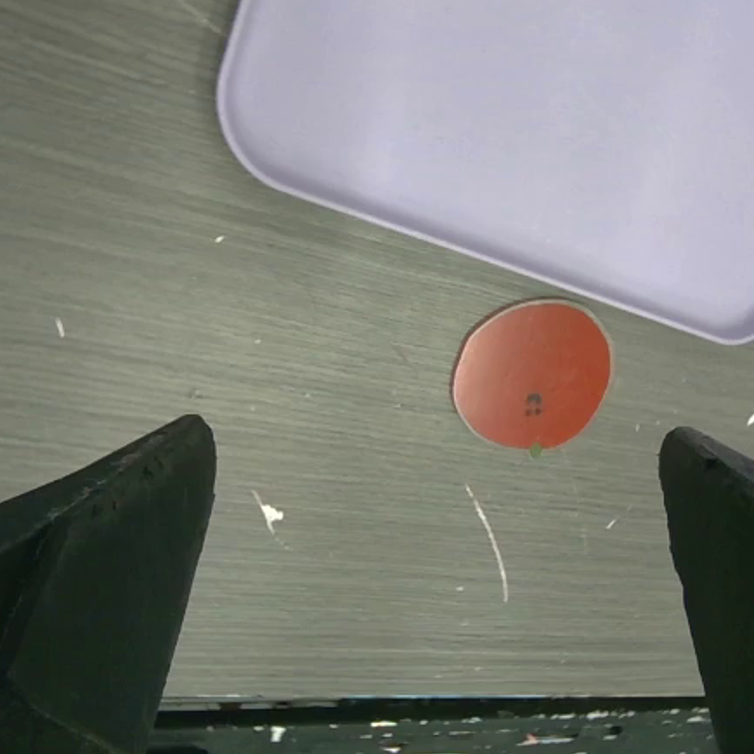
**Question:** depth from camera for the red disc
Answer in centimetres. Round it.
**Answer:** Approximately 37 cm.

**Question:** Compared with the jaws, is the red disc on the left or the right?
**Answer:** Right.

**Question:** how much do we shift the wrist sideways to center the fingers on the lilac tray located at (571,97)
Answer in centimetres. Round it.
**Answer:** 6 cm right.

